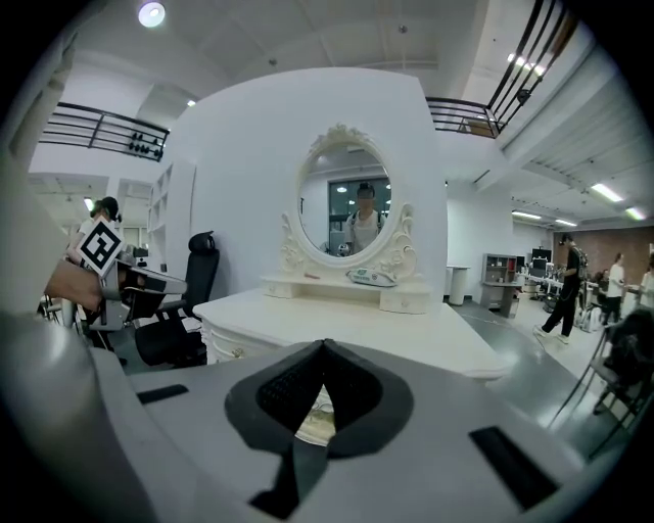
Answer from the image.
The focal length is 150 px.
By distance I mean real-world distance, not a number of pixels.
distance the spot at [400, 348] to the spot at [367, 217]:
52.6 cm
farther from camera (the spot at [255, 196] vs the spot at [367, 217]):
the spot at [255, 196]
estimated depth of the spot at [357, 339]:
36.1 cm
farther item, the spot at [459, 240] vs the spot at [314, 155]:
the spot at [459, 240]
